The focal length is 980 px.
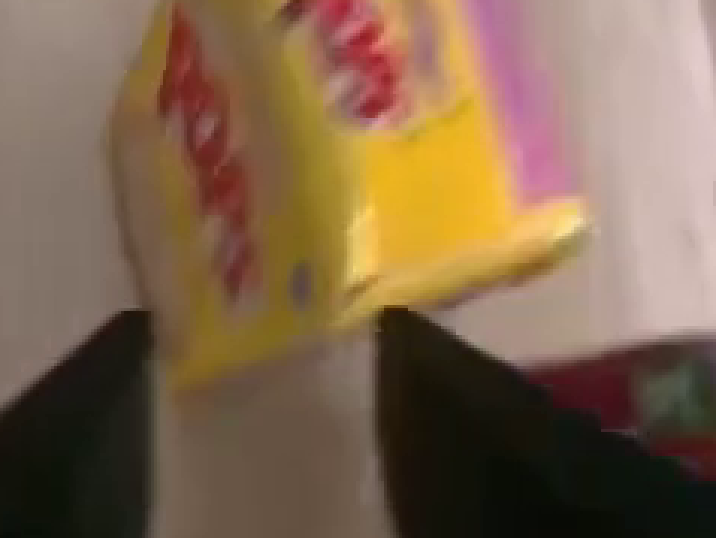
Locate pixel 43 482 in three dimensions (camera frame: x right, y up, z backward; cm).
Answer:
(-2.1, -1.4, -6.5)

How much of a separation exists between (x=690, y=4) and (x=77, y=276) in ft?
1.328

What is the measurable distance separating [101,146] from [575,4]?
0.326m

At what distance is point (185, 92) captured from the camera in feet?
0.594

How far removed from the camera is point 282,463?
250 mm

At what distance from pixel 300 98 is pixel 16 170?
124mm

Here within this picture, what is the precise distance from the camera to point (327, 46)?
0.142 m

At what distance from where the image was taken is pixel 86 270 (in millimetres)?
240

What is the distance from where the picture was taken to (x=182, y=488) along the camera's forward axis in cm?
24.0

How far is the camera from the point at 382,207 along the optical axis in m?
0.138

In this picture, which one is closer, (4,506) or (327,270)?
(4,506)

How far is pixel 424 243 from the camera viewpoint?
0.140 metres

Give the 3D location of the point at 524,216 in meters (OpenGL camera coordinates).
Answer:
(0.023, 0.008, -0.146)

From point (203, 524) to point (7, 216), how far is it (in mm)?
90

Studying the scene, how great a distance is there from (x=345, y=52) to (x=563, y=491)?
87 millimetres

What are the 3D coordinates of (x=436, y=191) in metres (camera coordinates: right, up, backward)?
(0.011, 0.011, -0.142)

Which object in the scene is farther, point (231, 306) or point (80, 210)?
point (80, 210)

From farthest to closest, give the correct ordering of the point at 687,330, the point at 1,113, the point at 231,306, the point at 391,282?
the point at 687,330, the point at 1,113, the point at 231,306, the point at 391,282

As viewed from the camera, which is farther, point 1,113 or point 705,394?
point 1,113

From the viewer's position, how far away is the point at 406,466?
0.327 ft

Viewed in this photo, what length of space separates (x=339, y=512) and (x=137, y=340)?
0.164 metres

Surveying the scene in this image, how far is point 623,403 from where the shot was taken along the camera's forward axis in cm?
17.1

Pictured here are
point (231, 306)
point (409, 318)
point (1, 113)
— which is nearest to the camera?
point (409, 318)
